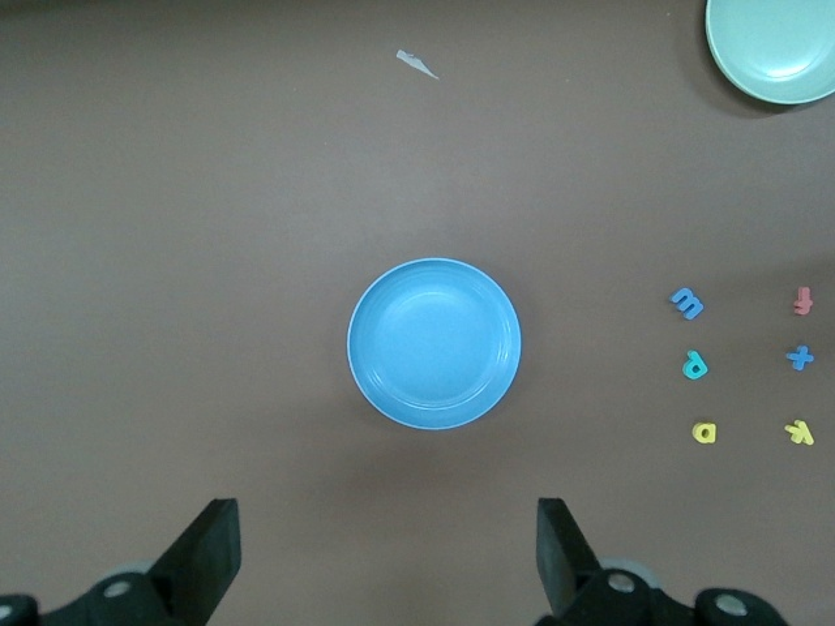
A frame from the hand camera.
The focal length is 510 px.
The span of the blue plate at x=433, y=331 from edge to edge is 0.196m.
